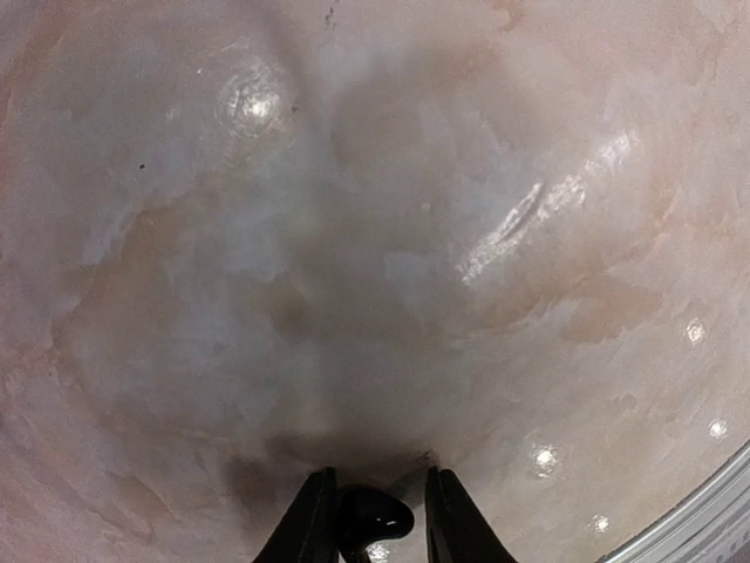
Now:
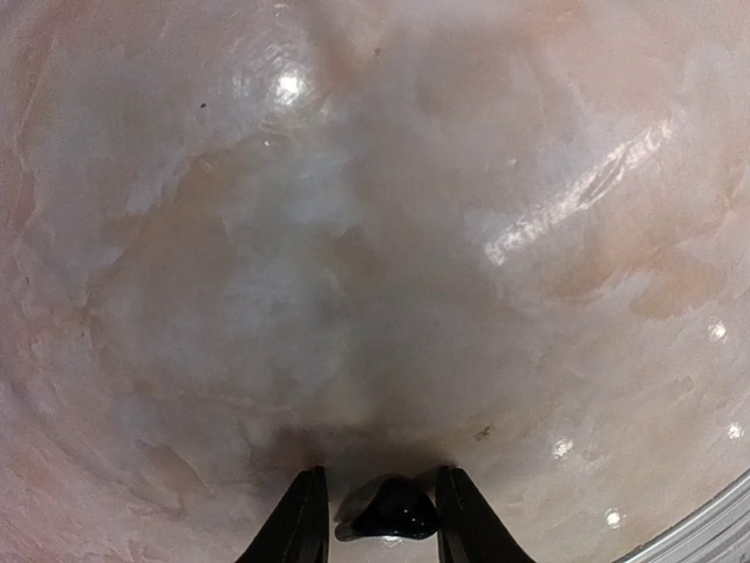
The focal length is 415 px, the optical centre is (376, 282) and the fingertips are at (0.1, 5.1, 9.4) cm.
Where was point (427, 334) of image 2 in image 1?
[357, 369]
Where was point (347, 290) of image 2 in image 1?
[280, 331]
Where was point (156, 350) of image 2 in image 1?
[116, 387]
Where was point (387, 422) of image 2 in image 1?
[328, 449]
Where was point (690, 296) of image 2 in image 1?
[623, 318]
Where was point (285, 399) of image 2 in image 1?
[233, 431]
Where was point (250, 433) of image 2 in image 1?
[206, 462]
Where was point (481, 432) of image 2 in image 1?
[421, 456]
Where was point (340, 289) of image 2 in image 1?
[274, 330]
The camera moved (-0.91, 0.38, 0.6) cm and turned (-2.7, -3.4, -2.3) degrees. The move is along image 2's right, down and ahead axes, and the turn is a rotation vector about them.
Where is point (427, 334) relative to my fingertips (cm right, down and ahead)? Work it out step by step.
Match in image 1: (357, 369)
Lens distortion: small
Without the rotation = (357, 369) rotated by (2.7, 3.4, 2.3) degrees = (379, 348)
Disparity in x = 379 − 427 = -48 px
Pixels from centre = 379 − 376 = 3 px
Depth = (focal length × move right − pixels from centre × move ahead) / disparity = (415 × (-0.91) − 3 × 0.6) / (-48) = (-377.65 − 1.8) / (-48) = -379.45 / (-48) = 7.9 cm
Right of the camera = (x − centre x) × depth / focal length = (427 − 376) × 7.9 / 415 = 1.0 cm
Down from the camera = (y − centre y) × depth / focal length = (334 − 282) × 7.9 / 415 = 1.0 cm
Offset = (right, down, depth) − fingertips = (1.0, 1.0, 7.9) − (0.1, 5.1, 9.4) = (0.9, -4.1, -1.5) cm
Between the fingers? no
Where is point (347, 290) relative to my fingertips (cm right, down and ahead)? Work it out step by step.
Match in image 1: (280, 331)
Lens distortion: small
Without the rotation = (280, 331) rotated by (2.7, 3.4, 2.3) degrees = (305, 307)
Disparity in x = 305 − 347 = -42 px
Pixels from centre = 305 − 376 = -71 px
Depth = (focal length × move right − pixels from centre × move ahead) / disparity = (415 × (-0.91) − (-71) × 0.6) / (-42) = (-377.65 − (-42.6)) / (-42) = -335.05 / (-42) = 8.0 cm
Right of the camera = (x − centre x) × depth / focal length = (347 − 376) × 8.0 / 415 = -0.6 cm
Down from the camera = (y − centre y) × depth / focal length = (290 − 282) × 8.0 / 415 = 0.2 cm
Offset = (right, down, depth) − fingertips = (-0.6, 0.2, 8.0) − (0.1, 5.1, 9.4) = (-0.7, -4.9, -1.4) cm
Between the fingers? no
